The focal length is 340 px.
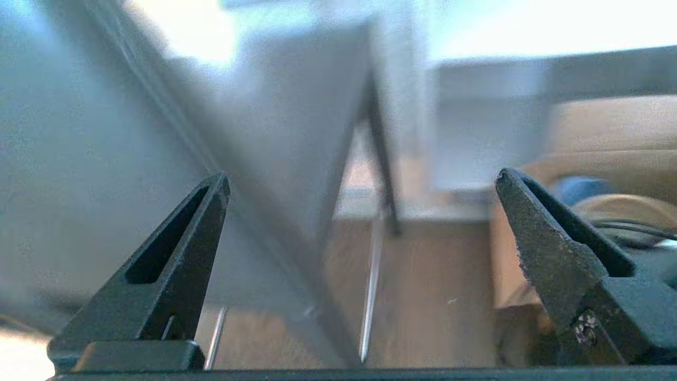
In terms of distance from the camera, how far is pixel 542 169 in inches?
27.17

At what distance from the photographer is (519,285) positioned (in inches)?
22.10

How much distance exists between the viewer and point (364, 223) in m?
0.940

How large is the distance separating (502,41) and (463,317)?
55.5 centimetres

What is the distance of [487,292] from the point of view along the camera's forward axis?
2.496ft

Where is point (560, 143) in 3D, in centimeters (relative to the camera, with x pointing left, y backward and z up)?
(-41.0, -63.5, 9.2)

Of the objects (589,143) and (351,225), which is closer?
(589,143)

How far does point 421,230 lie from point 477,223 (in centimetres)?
14.1

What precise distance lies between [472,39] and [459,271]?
1.650ft

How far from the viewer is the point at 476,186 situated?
2.673ft

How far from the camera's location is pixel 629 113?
565 millimetres

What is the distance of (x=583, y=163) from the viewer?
65.7 centimetres

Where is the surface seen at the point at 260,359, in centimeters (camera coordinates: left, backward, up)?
(18.3, -76.2, -37.6)

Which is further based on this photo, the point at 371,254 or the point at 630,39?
the point at 371,254

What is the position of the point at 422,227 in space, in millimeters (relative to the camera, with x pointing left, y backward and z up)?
(-212, -895, -92)

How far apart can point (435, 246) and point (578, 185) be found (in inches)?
13.19

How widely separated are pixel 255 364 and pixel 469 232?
1.969 feet

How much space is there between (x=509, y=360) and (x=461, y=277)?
0.189 meters

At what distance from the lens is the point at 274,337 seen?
2.582 feet

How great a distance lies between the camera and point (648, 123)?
569mm

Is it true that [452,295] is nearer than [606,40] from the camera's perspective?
No
